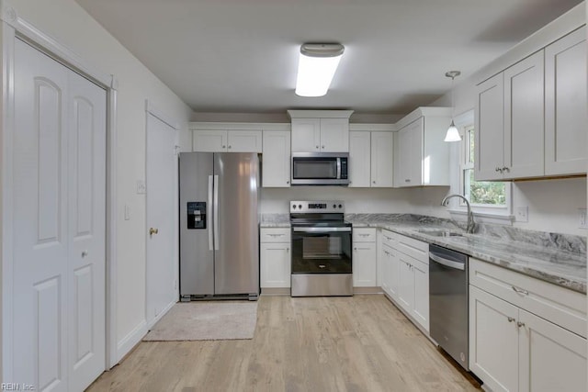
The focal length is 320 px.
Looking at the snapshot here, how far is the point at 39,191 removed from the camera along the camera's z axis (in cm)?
163

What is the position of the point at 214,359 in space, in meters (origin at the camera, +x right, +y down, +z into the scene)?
(-0.60, 1.24, 2.44)

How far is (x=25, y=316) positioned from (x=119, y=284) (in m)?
0.86

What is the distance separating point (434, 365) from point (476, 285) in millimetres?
753

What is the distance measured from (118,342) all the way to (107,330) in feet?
0.66

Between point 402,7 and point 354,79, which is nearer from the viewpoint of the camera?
point 402,7

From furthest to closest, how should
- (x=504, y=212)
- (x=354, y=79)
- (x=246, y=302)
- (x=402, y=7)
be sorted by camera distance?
(x=246, y=302)
(x=354, y=79)
(x=504, y=212)
(x=402, y=7)

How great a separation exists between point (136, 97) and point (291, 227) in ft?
7.03

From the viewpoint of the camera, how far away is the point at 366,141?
4.30 meters

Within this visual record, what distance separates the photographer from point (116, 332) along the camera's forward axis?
2326mm

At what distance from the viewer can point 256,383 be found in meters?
2.13

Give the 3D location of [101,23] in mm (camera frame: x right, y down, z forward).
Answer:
(-1268, -1138, 2123)

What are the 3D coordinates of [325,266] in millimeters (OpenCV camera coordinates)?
(385, 858, 3908)

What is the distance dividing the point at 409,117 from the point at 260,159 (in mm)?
1933

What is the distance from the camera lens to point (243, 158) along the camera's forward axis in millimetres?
3768

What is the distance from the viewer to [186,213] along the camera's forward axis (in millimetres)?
3748

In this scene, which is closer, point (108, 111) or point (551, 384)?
point (551, 384)

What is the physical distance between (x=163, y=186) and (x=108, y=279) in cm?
123

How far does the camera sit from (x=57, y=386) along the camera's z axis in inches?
69.7

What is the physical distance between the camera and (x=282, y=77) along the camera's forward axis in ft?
10.1

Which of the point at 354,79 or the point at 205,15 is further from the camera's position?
the point at 354,79

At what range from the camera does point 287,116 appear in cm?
452

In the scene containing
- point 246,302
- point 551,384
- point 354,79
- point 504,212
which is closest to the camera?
point 551,384
